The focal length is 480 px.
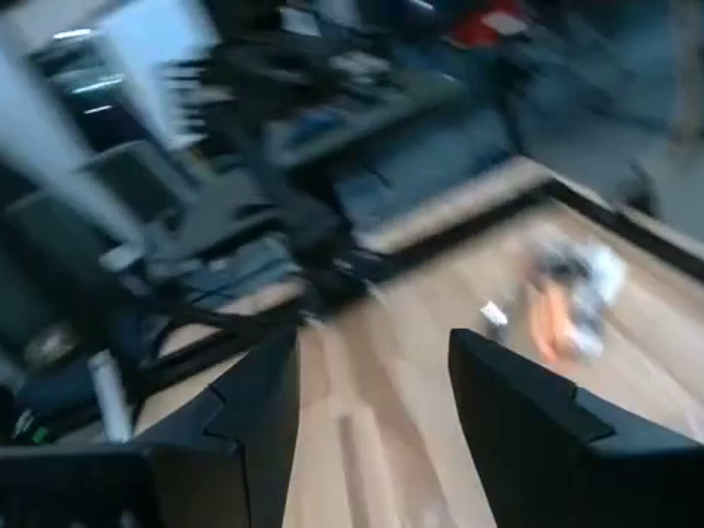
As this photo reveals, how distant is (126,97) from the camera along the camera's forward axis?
3257 millimetres

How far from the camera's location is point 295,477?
0.50 m

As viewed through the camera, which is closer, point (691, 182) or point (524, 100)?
point (691, 182)

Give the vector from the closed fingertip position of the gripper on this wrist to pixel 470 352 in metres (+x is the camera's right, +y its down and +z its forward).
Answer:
(0.015, -0.001, -0.017)

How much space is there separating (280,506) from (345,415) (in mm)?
486

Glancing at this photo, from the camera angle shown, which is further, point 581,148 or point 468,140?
point 468,140

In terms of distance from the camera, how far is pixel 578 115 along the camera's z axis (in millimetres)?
3147

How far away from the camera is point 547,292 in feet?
1.88

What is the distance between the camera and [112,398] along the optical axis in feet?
2.32

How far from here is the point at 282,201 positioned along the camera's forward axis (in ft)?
2.23

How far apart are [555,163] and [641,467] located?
296.2 cm

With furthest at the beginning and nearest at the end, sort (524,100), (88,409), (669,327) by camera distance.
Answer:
(524,100) > (88,409) > (669,327)

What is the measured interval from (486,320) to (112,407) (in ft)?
1.82

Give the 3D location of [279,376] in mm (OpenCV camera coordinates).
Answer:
(-12, 18, 77)

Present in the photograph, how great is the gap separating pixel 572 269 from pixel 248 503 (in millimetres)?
598

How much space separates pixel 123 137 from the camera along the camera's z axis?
3.42m

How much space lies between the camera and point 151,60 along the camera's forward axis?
287.8 cm

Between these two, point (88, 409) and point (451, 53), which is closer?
point (88, 409)

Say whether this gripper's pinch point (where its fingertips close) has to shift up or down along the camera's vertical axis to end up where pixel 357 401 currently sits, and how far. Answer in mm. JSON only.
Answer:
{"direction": "down", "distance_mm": 143}

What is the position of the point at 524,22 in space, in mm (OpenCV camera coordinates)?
(788, -1107, 2179)

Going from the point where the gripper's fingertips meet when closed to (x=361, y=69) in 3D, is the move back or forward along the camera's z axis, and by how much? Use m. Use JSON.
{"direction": "forward", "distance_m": 0.309}

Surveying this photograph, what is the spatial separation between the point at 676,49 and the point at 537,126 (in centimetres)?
112.1

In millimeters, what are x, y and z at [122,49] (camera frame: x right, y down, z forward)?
(-1395, -1304, 2827)

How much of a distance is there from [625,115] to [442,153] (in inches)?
46.10

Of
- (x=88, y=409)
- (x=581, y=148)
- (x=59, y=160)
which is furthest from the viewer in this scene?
(x=59, y=160)

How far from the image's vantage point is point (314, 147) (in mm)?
1072

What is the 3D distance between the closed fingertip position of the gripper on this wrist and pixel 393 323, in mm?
551
